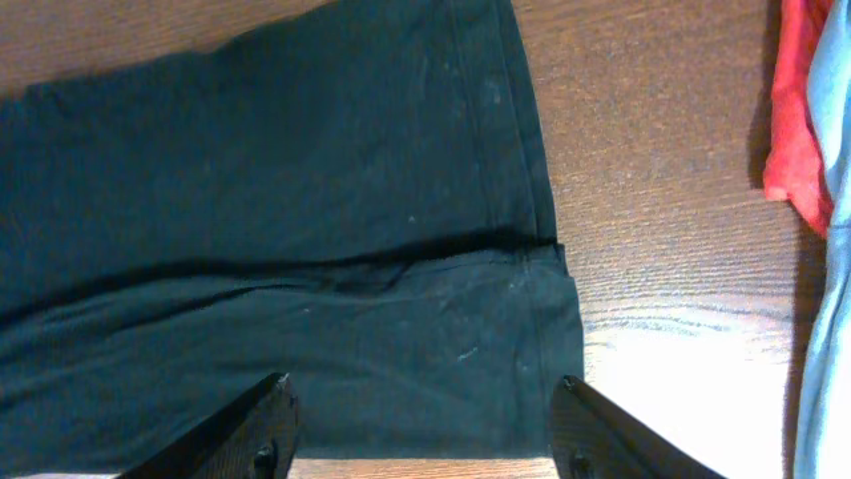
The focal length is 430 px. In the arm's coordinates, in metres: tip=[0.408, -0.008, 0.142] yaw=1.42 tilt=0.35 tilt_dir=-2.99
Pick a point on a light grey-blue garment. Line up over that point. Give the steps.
Light grey-blue garment: pixel (822, 453)
Where the gripper would land: (452, 275)
Gap right in the image ≈ 0.190 m
Gap up in the image ≈ -0.084 m
Image right, in the arm's axes = (cos(yaw), sin(yaw)) = (cos(1.42), sin(1.42)) = (0.150, 0.989)
Image up, in the arm's axes = (-sin(yaw), cos(yaw)) = (-0.989, 0.150)
Move = gap right · image right + gap up · image up = 0.190 · (0.150, 0.989) + (-0.084) · (-0.989, 0.150) = (0.112, 0.175) m
Target = tip + move = (0.408, -0.008) + (0.112, 0.175) = (0.520, 0.167) m
Distance to move = √(0.112² + 0.175²) = 0.208 m
Lined up to begin with (within 0.02 m)? 0.208 ≥ 0.02, so no
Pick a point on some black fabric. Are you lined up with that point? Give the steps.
Black fabric: pixel (279, 214)
Where the gripper would land: (452, 275)
Gap right in the image ≈ -0.099 m
Gap up in the image ≈ 0.033 m
Image right, in the arm's axes = (cos(yaw), sin(yaw)) = (cos(1.42), sin(1.42)) = (0.150, 0.989)
Image up, in the arm's axes = (-sin(yaw), cos(yaw)) = (-0.989, 0.150)
Move = gap right · image right + gap up · image up = -0.099 · (0.150, 0.989) + 0.033 · (-0.989, 0.150) = (-0.047, -0.093) m
Target = tip + move = (0.408, -0.008) + (-0.047, -0.093) = (0.361, -0.101) m
Distance to move = √((-0.047)² + (-0.093)²) = 0.104 m
Lined up (within 0.02 m)? 0.104 ≥ 0.02, so no
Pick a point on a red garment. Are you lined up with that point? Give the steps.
Red garment: pixel (793, 174)
Where the gripper would land: (452, 275)
Gap right in the image ≈ 0.165 m
Gap up in the image ≈ 0.055 m
Image right, in the arm's axes = (cos(yaw), sin(yaw)) = (cos(1.42), sin(1.42)) = (0.150, 0.989)
Image up, in the arm's axes = (-sin(yaw), cos(yaw)) = (-0.989, 0.150)
Move = gap right · image right + gap up · image up = 0.165 · (0.150, 0.989) + 0.055 · (-0.989, 0.150) = (-0.030, 0.171) m
Target = tip + move = (0.408, -0.008) + (-0.030, 0.171) = (0.378, 0.163) m
Distance to move = √((-0.030)² + 0.171²) = 0.174 m
Lined up (within 0.02 m)? 0.174 ≥ 0.02, so no
